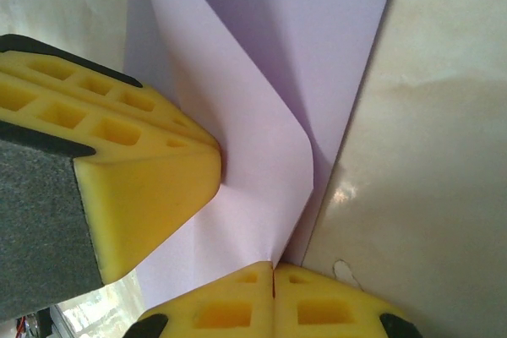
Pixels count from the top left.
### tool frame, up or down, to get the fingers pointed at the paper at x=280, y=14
up

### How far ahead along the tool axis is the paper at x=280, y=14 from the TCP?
14 mm

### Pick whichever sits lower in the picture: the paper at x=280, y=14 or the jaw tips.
the jaw tips

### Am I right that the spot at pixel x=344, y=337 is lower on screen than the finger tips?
yes

